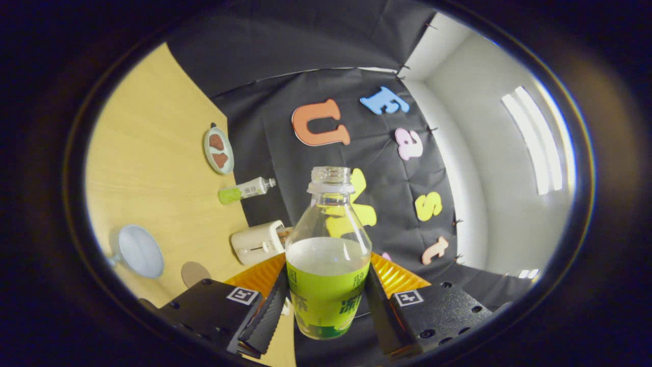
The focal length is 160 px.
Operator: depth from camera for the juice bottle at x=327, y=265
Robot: Roughly 8.5 centimetres.
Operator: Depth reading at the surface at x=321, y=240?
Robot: 9.2 centimetres from the camera.
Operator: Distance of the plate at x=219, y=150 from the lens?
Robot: It's about 50.0 centimetres away.
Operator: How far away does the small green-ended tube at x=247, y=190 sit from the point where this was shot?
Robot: 49.6 centimetres or so.
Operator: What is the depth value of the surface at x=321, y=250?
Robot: Looks like 8.9 centimetres.
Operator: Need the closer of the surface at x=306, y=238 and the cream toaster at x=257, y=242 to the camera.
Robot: The surface at x=306, y=238 is nearer.
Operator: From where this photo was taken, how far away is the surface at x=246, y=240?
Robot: About 43.7 centimetres.
